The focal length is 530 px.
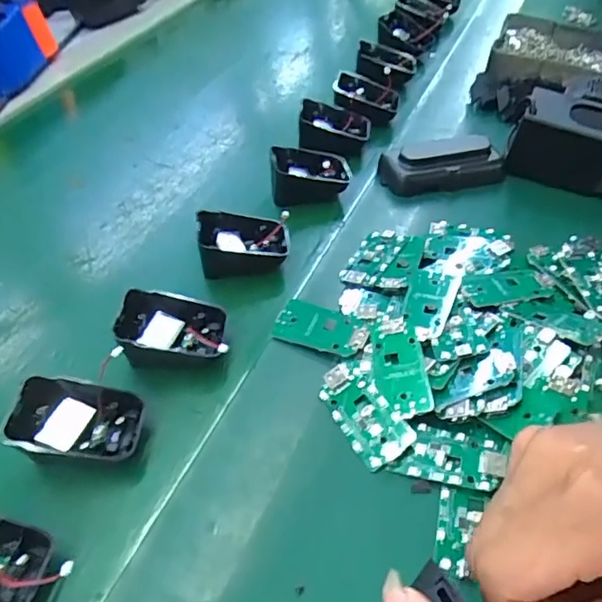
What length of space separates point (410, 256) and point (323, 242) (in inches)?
3.01

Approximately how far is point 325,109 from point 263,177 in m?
0.090

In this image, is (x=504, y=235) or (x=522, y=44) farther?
(x=522, y=44)

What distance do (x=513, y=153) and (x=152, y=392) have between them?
0.359 metres

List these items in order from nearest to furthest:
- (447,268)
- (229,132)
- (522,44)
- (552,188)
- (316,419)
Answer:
1. (316,419)
2. (447,268)
3. (552,188)
4. (229,132)
5. (522,44)

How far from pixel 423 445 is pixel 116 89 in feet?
2.198

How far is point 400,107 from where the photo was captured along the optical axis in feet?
1.814

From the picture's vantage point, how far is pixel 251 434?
314mm

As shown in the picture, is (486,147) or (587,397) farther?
(486,147)

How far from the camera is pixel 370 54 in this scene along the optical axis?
22.88 inches

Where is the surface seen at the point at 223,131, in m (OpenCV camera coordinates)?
(-0.080, -0.176, 0.552)

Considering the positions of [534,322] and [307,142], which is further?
[307,142]

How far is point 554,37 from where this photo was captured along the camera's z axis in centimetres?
60.5

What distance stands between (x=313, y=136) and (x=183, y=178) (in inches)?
5.07

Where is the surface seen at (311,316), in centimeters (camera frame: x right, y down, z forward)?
(0.7, 1.0, 35.8)

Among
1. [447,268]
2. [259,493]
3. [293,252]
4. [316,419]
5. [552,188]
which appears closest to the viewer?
[259,493]

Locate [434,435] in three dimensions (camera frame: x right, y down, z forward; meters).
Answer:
(0.077, 0.078, 0.307)

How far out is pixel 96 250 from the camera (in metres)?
0.452

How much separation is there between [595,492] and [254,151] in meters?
0.443

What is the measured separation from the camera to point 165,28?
0.813 metres

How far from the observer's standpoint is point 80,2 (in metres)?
0.835

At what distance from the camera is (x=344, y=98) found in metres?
0.521

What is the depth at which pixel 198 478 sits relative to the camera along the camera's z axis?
0.293m
